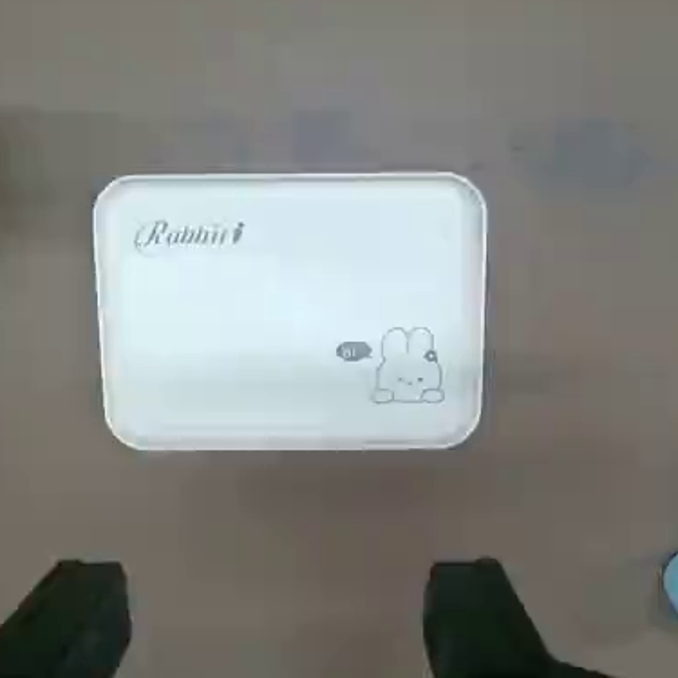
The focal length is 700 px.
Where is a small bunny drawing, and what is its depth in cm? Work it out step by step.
Position in the image: (407, 371)
Edges: (408, 331), (408, 402)
Size in the image = 402 - 331 = 71 px
True size ≈ 5.8 cm
Distance = focal length * true size / size in the image = 700 * 5.8 / 71 = 57.2 cm
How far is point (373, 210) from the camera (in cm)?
55.1
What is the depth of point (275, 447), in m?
0.58
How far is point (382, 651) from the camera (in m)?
0.62
